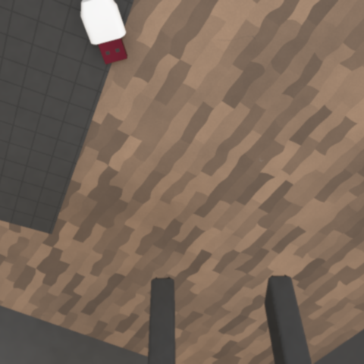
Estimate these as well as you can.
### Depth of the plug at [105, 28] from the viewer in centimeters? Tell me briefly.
Somewhere near 23.4 centimeters.

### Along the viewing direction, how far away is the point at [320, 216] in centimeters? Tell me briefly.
32.6 centimeters, roughly.

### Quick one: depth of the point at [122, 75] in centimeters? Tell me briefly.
Somewhere near 25.9 centimeters.

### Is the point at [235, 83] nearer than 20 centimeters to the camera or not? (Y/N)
N

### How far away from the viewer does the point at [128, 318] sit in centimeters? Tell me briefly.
Estimated at 39.0 centimeters.

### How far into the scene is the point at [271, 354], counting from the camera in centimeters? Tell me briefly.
The camera is 42.5 centimeters from the point at [271, 354].

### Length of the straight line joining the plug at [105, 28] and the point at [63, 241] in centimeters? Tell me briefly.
~16.1 centimeters

